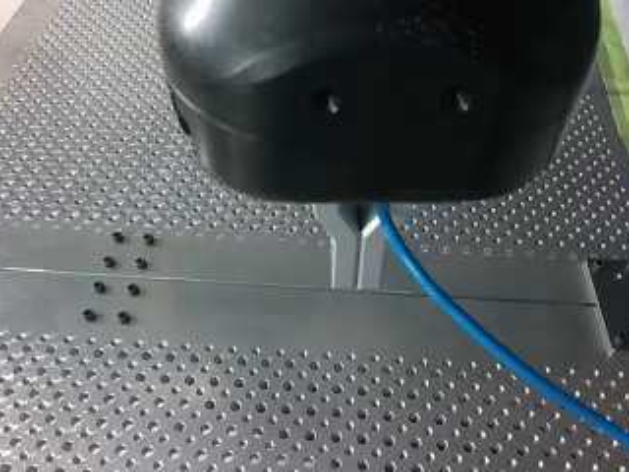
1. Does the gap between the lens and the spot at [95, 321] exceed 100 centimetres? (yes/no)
No.
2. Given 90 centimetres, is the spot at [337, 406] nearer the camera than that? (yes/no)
Yes.
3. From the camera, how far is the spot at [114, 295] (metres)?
0.532 metres.
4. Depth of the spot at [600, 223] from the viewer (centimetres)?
60.2 centimetres.
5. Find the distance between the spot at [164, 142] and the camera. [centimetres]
67.2 centimetres.
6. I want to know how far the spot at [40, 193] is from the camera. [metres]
0.615 metres.
